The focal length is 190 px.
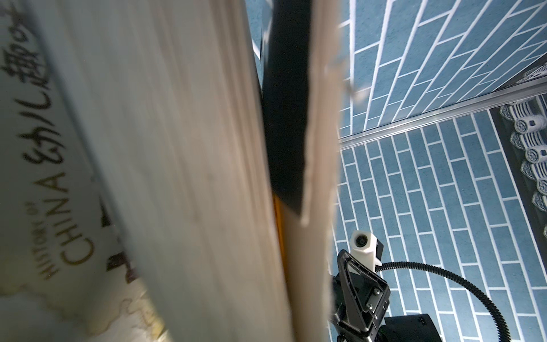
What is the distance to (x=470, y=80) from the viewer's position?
1.442 ft

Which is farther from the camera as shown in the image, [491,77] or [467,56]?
[491,77]

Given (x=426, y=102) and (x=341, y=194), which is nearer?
(x=426, y=102)

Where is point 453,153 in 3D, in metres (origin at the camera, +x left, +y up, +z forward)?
(-0.564, 0.086, 0.578)

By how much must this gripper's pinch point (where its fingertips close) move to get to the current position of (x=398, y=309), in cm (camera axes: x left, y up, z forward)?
(-42.0, -32.7, 51.7)

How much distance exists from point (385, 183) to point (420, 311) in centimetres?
38.0

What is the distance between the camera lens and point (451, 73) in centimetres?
39.3

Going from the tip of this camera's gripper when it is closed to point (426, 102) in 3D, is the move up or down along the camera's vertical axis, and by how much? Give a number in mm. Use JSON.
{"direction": "up", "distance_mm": 257}

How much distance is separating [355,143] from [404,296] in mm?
489

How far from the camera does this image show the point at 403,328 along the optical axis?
0.261 meters

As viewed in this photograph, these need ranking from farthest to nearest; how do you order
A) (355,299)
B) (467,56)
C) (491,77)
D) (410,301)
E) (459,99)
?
(410,301), (459,99), (491,77), (467,56), (355,299)

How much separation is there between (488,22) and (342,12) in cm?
23.8

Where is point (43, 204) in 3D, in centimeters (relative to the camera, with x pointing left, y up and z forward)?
(6.7, -0.6, 5.7)

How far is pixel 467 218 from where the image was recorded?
556mm

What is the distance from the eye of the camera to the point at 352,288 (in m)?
0.220

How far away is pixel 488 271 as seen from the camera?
532 mm

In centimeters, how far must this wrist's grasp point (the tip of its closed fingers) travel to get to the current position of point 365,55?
35.8

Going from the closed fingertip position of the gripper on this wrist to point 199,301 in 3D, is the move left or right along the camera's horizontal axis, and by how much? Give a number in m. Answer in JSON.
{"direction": "left", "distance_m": 0.023}

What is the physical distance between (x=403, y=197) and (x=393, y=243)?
0.144 metres

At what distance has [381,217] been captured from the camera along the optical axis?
64.6cm

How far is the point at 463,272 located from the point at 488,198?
0.211 metres

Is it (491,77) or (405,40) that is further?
(491,77)

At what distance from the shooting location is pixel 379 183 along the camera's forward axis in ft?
2.142

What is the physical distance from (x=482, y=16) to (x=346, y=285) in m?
0.394

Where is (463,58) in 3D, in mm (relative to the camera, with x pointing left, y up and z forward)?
(-364, 217, 355)

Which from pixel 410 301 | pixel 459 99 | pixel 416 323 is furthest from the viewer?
pixel 410 301

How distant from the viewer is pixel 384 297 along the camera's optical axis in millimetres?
229
